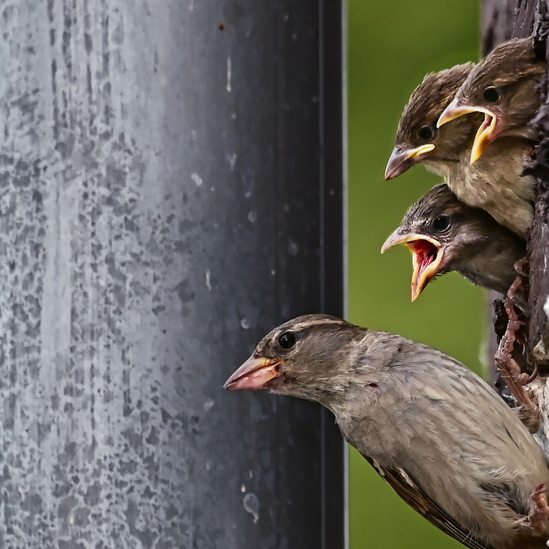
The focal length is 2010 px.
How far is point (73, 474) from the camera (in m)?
0.422
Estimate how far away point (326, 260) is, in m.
0.444
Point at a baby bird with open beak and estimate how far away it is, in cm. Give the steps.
Location: (499, 133)
Opposite edges: (497, 220), (508, 41)
Apparent size = √((508 - 497)² + (220 - 41)²) = 179 px
Actual size ≈ 4.0 cm
Depth = focal length × actual size / apparent size = 2010 × 4.0 / 179 = 44.9 cm
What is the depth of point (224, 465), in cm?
42.7
